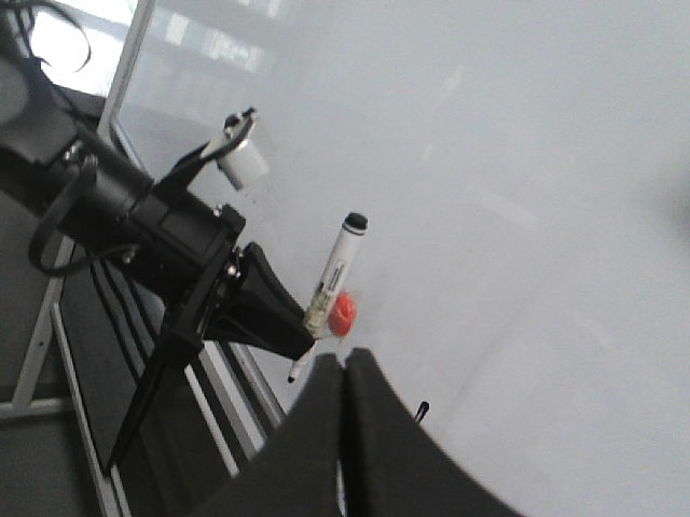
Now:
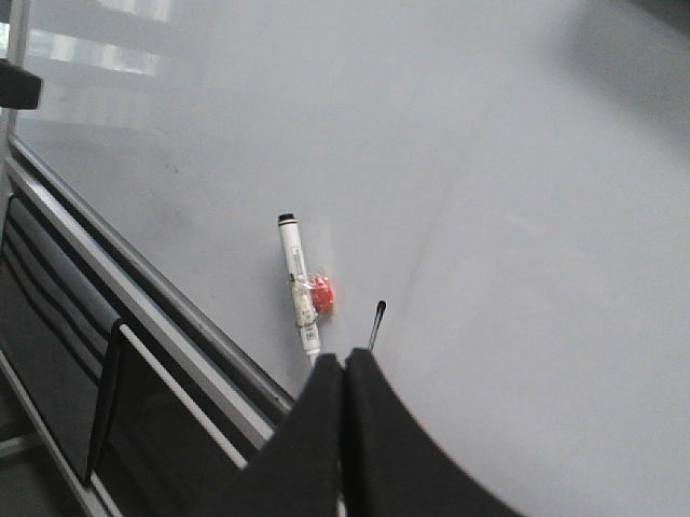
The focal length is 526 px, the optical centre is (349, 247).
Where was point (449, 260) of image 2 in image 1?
[510, 384]
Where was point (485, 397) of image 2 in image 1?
out of view
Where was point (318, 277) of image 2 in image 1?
hidden
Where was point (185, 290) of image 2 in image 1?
hidden
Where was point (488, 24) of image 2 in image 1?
[607, 154]
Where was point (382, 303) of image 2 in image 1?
[425, 404]
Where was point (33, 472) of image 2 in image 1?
[63, 435]
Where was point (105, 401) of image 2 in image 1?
[140, 400]
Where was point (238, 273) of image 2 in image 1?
hidden
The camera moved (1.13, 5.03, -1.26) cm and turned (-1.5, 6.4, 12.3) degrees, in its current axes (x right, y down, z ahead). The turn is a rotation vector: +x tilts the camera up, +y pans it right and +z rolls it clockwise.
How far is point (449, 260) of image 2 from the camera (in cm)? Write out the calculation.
Same point in image 1: (510, 384)
Lens distortion: small
Without the rotation = (510, 384) rotated by (1.5, -6.4, -12.3) degrees = (470, 336)
Parallax in y = 336 − 260 = 76 px
Pixels from centre = 336 − 247 = 89 px
Depth = (focal length × move down − pixels from centre × move ahead) ÷ parallax = (526 × 5.03 − 89 × (-1.26)) ÷ 76 = (2645.78 − (-112.14)) ÷ 76 = 2757.92 ÷ 76 = 36.3 cm
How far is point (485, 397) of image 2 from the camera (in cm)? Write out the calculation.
Same point in image 1: out of view, so can't triangulate
Depth by eye ≈ 35.8 cm
